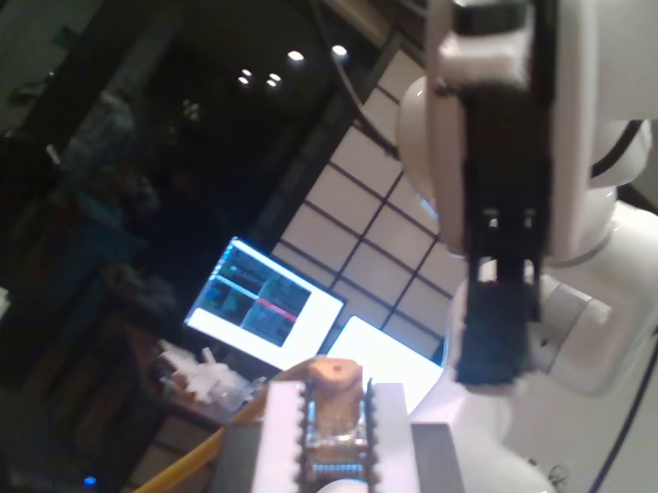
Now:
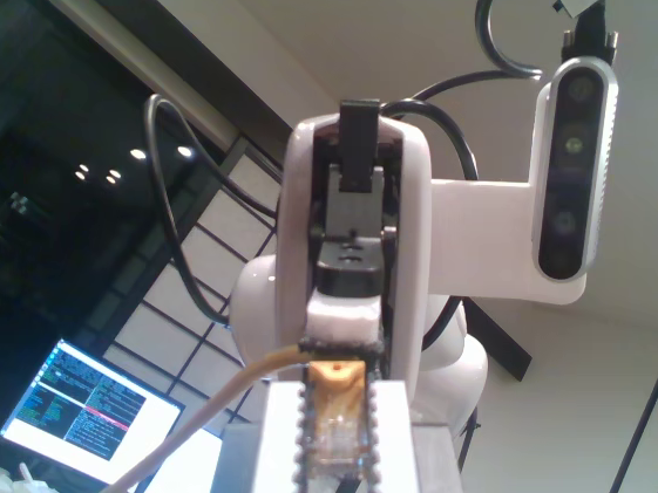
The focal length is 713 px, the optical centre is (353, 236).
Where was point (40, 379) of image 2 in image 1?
[218, 273]
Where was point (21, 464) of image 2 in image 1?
[205, 348]
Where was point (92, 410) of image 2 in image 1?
[264, 301]
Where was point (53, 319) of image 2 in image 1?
[227, 219]
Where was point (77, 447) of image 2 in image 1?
[253, 335]
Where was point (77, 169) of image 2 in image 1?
[240, 74]
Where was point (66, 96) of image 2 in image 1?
[225, 2]
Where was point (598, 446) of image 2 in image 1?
out of view
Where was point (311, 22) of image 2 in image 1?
out of view
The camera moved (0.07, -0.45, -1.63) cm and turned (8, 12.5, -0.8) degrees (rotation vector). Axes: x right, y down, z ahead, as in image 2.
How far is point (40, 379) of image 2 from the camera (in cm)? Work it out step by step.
In image 1: (218, 273)
Lens distortion: small
Corrected for the turn = (218, 273) rotated by (-8, -12.5, 0.8) degrees = (41, 378)
Parallax in x = 41 - 40 = 1 px, too small to triangulate
Estimated depth ≈ 190.3 cm
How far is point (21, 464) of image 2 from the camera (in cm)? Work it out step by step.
In image 1: (205, 348)
Lens distortion: small
Corrected for the turn = (205, 348) rotated by (-8, -12.5, 0.8) degrees = (21, 463)
Parallax in y = 463 - 464 = -1 px, too small to triangulate
Estimated depth ≈ 184.4 cm
